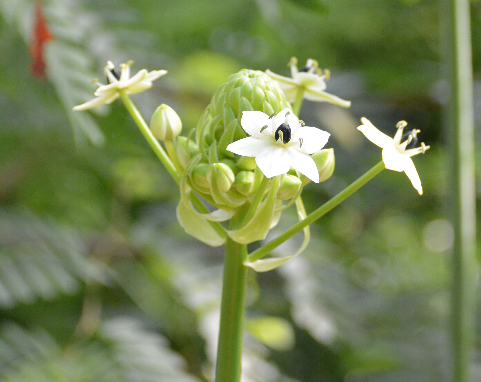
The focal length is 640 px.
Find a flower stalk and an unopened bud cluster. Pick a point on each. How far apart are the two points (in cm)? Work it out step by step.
Flower stalk: at (317, 213), depth ≈ 16.7 cm
Unopened bud cluster: at (225, 164), depth ≈ 17.0 cm
Offset across the image ≈ 2.7 cm
Depth offset = 17.0 - 16.7 = 0.3 cm
Total distance = √(offset across the image² + depth offset²) = √(2.7² + 0.3²) = 2.7 cm
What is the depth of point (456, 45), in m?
0.211
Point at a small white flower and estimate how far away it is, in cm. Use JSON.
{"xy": [280, 143], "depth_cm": 16.0}
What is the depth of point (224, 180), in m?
0.164
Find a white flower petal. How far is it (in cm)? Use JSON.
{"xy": [249, 146], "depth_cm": 15.9}
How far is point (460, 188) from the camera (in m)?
0.208
